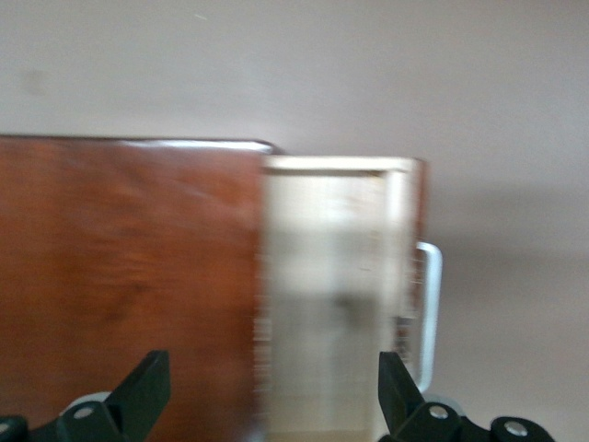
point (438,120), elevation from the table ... 0 mm
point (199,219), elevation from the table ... 209 mm
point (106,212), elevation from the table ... 209 mm
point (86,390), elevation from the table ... 208 mm
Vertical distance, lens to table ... 481 mm
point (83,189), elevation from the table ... 209 mm
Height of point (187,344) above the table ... 208 mm
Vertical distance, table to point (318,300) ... 118 mm
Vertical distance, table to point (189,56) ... 0 mm
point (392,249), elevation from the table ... 139 mm
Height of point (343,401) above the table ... 113 mm
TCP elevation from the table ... 331 mm
